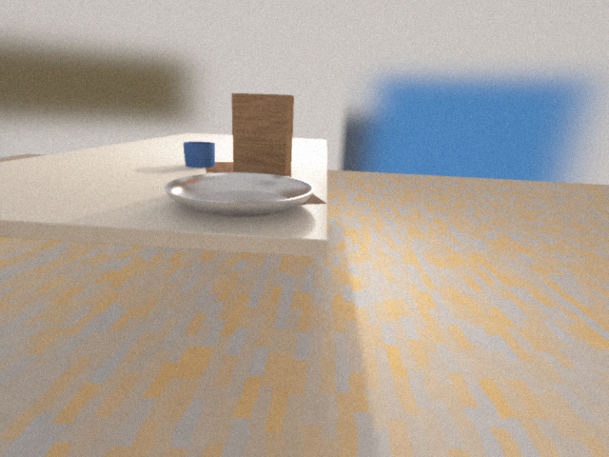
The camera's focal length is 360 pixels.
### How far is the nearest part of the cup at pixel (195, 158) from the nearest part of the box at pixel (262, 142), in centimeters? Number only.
13.8

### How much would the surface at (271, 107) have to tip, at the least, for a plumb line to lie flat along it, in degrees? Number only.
0

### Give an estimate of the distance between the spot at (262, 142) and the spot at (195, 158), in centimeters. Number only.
26.0

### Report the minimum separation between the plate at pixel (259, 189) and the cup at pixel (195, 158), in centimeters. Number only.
29.2

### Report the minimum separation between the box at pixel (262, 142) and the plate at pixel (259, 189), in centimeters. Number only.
9.9

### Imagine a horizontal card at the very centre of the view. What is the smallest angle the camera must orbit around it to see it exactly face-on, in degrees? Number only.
72

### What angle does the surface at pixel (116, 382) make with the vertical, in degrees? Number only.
90

